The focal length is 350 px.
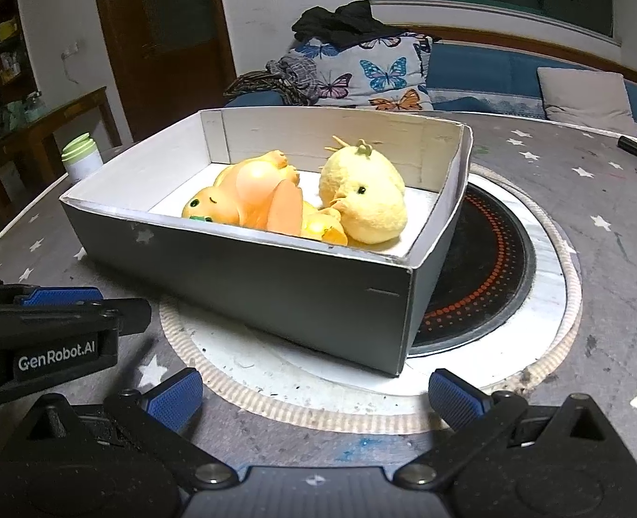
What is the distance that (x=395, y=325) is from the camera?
13.9cm

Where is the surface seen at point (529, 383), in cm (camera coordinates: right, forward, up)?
(10.5, 14.2, -5.9)

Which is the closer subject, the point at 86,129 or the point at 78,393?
the point at 78,393

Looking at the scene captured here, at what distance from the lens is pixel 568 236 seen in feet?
0.749

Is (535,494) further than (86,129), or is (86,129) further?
(86,129)

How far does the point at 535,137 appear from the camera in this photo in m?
0.403

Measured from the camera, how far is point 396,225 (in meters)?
0.218

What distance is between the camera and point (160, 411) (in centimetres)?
9.0

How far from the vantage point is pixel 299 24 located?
148.5cm

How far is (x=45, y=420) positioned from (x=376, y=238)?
198mm

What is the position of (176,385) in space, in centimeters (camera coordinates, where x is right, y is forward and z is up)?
(-4.7, 10.3, -4.1)

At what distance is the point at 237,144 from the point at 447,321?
281 millimetres

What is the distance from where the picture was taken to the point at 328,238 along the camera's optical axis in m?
0.191

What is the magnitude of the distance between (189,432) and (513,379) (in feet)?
0.532

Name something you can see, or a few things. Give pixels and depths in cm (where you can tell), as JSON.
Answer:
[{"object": "orange toy", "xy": [245, 196], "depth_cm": 23.6}, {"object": "yellow plush chick", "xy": [367, 196], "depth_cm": 21.4}, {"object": "green lid", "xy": [80, 156], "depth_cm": 43.0}, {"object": "white ring", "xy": [549, 275]}]

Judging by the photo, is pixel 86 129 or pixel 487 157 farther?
pixel 86 129

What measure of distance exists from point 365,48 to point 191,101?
1.301 meters

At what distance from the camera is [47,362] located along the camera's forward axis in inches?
3.32
